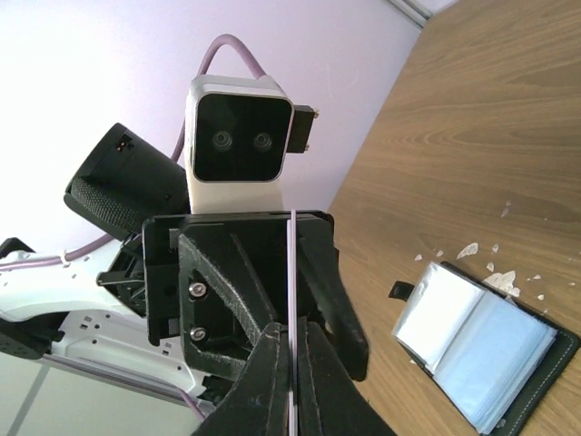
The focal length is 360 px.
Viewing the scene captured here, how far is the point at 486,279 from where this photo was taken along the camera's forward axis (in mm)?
338

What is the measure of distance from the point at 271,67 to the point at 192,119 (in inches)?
25.32

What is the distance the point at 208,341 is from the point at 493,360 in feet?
0.800

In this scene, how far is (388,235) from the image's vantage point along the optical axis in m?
0.520

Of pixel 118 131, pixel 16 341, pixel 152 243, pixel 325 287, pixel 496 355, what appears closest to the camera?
pixel 325 287

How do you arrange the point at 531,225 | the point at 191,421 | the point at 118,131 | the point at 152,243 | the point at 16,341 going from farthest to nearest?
the point at 191,421, the point at 16,341, the point at 531,225, the point at 118,131, the point at 152,243

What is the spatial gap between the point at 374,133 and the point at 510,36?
296 mm

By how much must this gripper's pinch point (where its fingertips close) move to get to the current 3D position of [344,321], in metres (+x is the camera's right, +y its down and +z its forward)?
(0.018, 0.003, 0.028)

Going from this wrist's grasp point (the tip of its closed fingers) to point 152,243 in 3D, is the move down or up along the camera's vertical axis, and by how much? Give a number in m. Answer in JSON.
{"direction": "up", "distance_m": 0.021}

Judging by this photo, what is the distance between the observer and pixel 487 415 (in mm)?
268

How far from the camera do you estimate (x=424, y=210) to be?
47.0 centimetres

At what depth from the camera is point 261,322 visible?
11.4 cm

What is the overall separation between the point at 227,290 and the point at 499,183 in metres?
0.354

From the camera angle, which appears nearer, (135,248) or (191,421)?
(135,248)

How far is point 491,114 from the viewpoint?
1.426 ft

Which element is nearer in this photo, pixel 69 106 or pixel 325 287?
pixel 325 287

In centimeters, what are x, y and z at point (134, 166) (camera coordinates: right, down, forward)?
(-9.6, -3.2, 21.6)

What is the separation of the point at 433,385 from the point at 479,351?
6.7cm

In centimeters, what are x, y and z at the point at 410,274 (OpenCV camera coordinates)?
(14.7, 6.8, 43.7)

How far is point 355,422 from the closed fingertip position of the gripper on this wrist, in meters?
0.046

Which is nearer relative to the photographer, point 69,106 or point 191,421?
point 69,106

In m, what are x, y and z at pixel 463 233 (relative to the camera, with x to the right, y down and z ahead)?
(0.189, 0.016, 0.390)

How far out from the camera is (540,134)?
35.6 cm

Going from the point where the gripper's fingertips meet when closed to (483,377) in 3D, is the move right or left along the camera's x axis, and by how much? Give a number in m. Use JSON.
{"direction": "right", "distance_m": 0.154}

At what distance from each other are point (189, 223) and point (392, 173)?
0.494 meters

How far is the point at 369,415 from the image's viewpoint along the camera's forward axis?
0.172 feet

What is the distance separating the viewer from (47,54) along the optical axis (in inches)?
25.66
